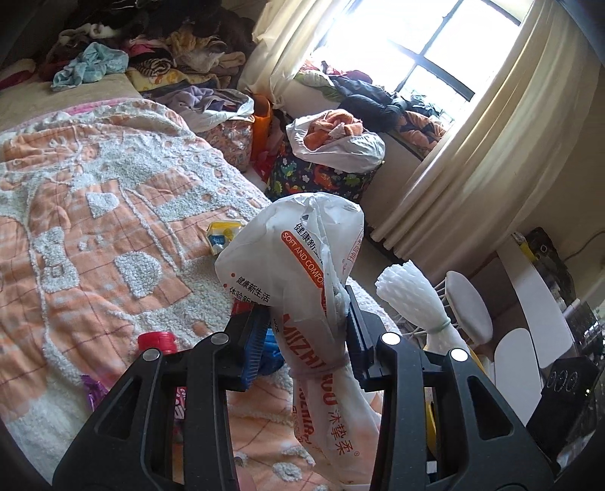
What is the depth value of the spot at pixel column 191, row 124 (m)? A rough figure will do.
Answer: approx. 0.97 m
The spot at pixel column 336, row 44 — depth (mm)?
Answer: approx. 1608 mm
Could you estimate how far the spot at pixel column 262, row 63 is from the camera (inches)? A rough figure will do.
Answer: approx. 49 in
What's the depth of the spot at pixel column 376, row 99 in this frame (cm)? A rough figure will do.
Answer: approx. 120 cm
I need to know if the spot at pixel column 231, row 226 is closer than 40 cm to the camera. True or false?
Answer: true
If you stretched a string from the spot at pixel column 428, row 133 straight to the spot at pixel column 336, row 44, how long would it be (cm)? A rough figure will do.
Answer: approx. 139 cm
